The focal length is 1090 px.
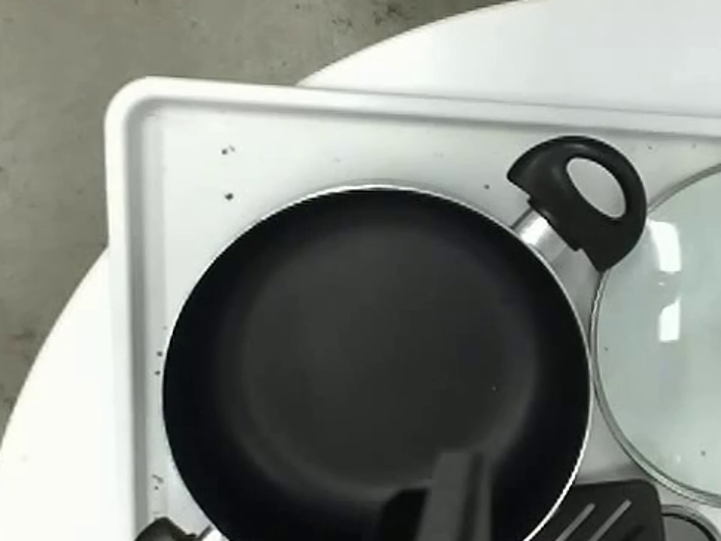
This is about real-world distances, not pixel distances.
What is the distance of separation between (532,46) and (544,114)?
2.03 inches

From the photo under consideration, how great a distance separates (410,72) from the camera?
75.6 cm

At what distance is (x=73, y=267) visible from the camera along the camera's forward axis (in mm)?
1574

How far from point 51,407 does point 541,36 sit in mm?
420

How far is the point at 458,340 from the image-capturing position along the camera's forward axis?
2.432 ft

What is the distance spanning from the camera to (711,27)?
72.8 cm

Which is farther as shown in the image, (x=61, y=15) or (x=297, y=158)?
(x=61, y=15)

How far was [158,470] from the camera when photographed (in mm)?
759

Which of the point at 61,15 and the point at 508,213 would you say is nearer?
the point at 508,213

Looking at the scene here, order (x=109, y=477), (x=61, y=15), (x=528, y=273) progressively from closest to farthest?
1. (x=528, y=273)
2. (x=109, y=477)
3. (x=61, y=15)

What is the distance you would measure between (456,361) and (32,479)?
30.7 centimetres

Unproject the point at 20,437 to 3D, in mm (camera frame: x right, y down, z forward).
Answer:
(-229, 117, 804)

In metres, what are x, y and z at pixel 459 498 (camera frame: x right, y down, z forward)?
(0.013, 0.030, 0.140)

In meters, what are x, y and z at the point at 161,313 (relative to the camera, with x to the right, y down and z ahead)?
(-0.127, 0.030, 0.756)

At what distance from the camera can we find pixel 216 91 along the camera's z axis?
2.402ft

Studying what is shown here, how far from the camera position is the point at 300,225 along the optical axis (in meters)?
0.706

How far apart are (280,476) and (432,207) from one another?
0.207 m

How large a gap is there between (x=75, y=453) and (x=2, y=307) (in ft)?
2.772

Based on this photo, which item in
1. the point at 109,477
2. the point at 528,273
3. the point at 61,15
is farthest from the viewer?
the point at 61,15

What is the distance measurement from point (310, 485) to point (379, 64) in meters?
0.286

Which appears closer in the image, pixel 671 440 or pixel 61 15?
pixel 671 440

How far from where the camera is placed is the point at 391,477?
2.470ft

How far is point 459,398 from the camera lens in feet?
2.446
